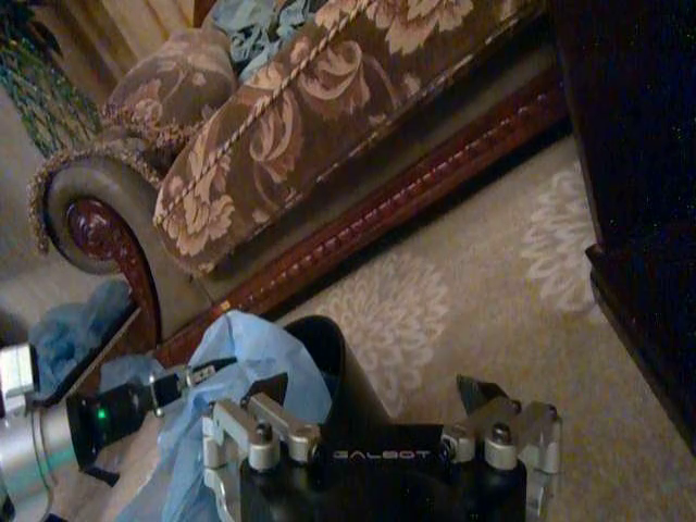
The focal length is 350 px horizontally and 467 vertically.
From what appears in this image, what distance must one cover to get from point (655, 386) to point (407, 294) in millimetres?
475

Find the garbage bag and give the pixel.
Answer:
(234, 381)

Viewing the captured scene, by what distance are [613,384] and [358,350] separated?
477 millimetres

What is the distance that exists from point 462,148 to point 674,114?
0.424 metres

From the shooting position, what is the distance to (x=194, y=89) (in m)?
0.941

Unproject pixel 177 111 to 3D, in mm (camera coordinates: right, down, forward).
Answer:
(-449, -304, 909)

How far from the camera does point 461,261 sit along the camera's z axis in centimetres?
79.2

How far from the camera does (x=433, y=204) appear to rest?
0.994 m

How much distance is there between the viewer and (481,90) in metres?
0.761

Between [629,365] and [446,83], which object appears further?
[446,83]

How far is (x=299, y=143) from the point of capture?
74.2 cm

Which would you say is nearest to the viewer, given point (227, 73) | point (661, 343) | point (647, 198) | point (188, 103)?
point (661, 343)

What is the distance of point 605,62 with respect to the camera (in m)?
0.391

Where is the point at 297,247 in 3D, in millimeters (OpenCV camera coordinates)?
(-144, -41, 945)

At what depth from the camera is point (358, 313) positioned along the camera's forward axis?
89.5cm

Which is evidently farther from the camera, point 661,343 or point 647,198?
point 647,198

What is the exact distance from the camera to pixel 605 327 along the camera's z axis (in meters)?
0.517

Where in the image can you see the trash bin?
[332,375]

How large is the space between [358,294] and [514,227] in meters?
0.403
